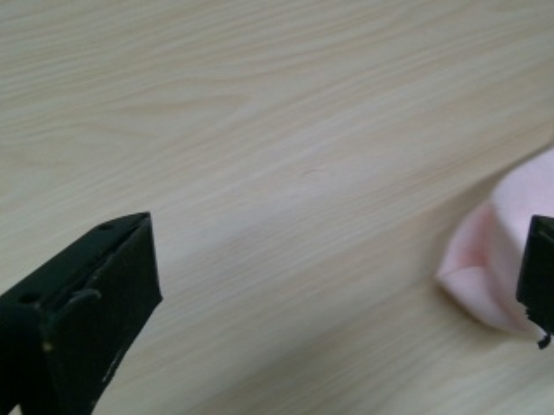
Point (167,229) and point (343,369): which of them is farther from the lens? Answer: point (167,229)
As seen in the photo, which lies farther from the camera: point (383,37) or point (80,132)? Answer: point (383,37)
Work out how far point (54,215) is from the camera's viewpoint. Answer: around 17.9 centimetres
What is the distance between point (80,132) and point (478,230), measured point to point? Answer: around 20.4 centimetres
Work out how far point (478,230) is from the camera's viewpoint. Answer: around 16.9 centimetres
